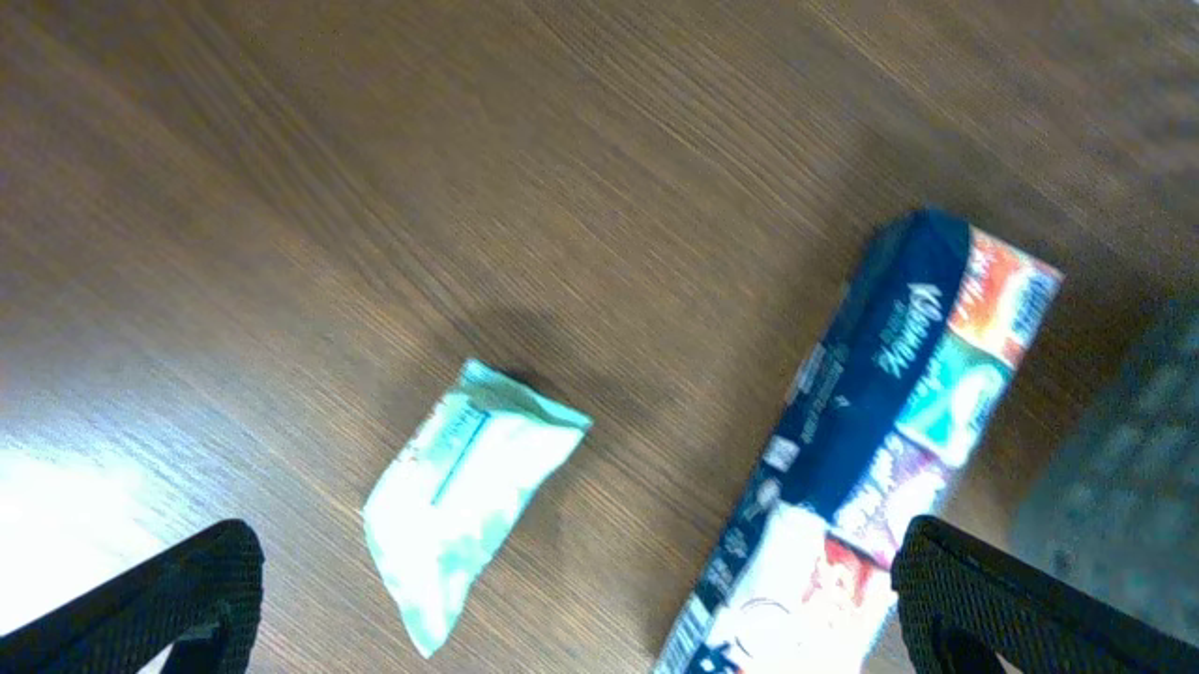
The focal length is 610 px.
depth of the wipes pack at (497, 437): 11 inches
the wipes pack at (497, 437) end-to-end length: 5 inches
